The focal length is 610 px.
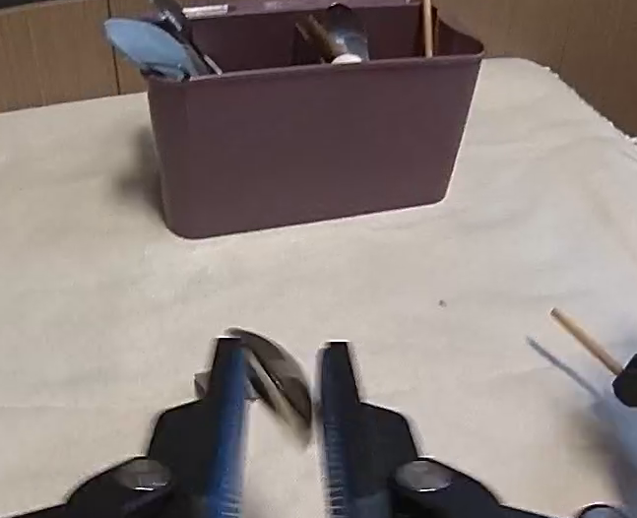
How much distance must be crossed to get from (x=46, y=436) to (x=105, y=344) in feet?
0.189

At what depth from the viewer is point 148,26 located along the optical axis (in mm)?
268

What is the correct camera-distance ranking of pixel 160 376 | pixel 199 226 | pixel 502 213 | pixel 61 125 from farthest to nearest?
1. pixel 61 125
2. pixel 502 213
3. pixel 199 226
4. pixel 160 376

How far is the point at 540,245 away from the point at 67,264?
276mm

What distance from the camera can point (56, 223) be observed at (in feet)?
1.127

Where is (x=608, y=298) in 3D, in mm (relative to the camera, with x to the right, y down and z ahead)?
(166, 26, 319)

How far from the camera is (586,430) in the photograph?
257 mm

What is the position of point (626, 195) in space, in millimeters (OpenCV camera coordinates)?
(215, -39, 382)

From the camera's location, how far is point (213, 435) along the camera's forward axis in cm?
9.1

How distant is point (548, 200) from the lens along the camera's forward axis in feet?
1.254

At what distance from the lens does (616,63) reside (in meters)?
0.599

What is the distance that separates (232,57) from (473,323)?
204mm

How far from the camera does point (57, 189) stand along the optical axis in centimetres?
36.6

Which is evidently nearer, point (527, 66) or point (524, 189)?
point (524, 189)

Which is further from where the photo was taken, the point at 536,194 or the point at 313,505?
the point at 536,194

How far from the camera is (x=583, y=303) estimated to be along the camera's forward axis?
316mm

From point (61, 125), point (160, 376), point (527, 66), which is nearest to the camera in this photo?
point (160, 376)

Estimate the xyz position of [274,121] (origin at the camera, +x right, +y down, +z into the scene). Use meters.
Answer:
(-0.022, -0.069, 0.299)

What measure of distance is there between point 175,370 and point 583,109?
38.1cm

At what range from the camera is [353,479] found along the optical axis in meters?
0.084

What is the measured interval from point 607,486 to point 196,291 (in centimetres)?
22.4

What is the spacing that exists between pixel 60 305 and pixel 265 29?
19.6 cm

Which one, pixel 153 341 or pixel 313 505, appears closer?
pixel 313 505
